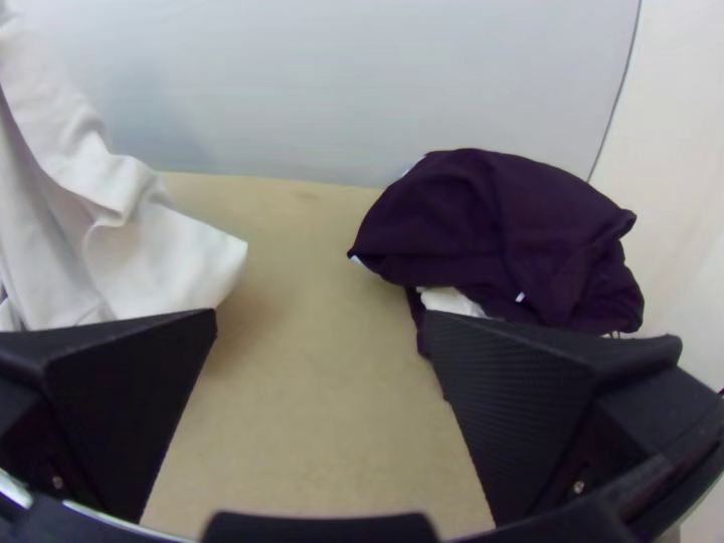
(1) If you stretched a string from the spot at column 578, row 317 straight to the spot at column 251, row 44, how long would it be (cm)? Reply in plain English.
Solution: The distance separating the spot at column 578, row 317 and the spot at column 251, row 44 is roughly 57.8 cm.
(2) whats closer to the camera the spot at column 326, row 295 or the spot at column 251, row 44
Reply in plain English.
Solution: Of the spot at column 251, row 44 and the spot at column 326, row 295, the one nearer the lens is the spot at column 326, row 295.
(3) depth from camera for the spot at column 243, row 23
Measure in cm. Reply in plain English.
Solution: From where the picture was taken, the spot at column 243, row 23 is about 42.7 cm away.
